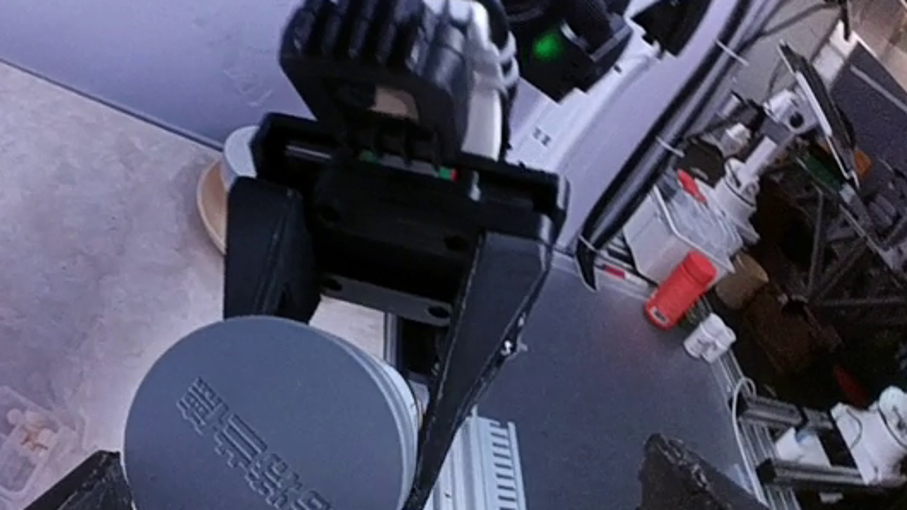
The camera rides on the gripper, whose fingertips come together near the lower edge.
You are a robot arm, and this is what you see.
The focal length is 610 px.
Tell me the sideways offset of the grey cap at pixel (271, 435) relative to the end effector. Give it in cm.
Left by 1.9 cm.
